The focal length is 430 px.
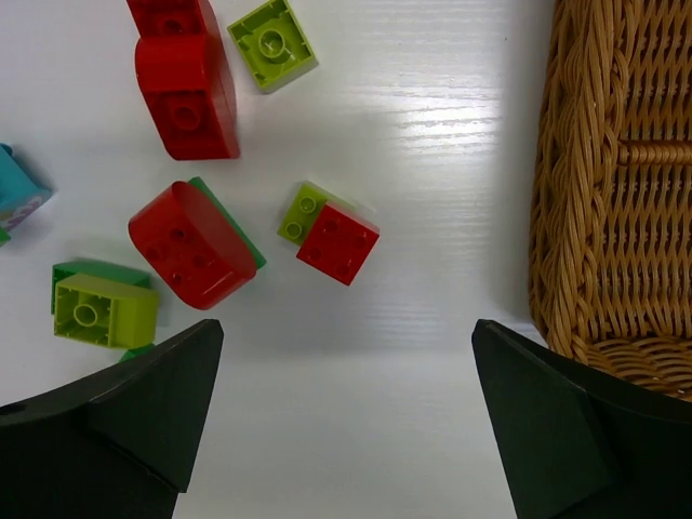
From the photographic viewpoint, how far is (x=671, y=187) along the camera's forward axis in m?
0.229

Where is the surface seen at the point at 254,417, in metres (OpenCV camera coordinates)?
(-0.067, 0.104, 0.287)

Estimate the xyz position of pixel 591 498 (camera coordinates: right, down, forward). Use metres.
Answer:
(0.044, 0.043, 0.077)

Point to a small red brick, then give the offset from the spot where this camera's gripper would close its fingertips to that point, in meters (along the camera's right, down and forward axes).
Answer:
(338,244), offset (-0.005, -0.031, 0.063)

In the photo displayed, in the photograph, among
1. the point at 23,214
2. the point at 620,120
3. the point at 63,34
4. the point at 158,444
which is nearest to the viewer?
the point at 158,444

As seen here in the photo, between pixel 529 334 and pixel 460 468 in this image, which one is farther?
pixel 460 468

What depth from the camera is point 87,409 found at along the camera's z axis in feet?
0.242

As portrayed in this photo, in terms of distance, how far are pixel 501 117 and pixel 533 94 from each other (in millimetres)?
20

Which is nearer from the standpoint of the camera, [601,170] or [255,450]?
[601,170]

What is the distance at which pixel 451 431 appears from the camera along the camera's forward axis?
28.3 centimetres

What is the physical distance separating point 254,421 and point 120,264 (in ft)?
0.439

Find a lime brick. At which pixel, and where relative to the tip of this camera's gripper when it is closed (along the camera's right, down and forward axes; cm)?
(303, 213), offset (-2.4, -4.9, 7.9)

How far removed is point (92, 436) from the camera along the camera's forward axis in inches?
2.94

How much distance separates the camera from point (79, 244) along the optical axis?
258 millimetres

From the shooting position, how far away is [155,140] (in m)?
0.238

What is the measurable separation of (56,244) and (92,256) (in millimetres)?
23

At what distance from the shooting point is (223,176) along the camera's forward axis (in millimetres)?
242

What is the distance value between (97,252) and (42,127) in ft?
0.249

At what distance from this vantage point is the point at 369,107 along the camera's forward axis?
0.229 meters

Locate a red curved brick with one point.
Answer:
[190,243]

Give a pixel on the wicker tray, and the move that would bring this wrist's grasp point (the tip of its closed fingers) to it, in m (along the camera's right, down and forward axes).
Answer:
[573,216], offset (0.096, -0.042, 0.031)
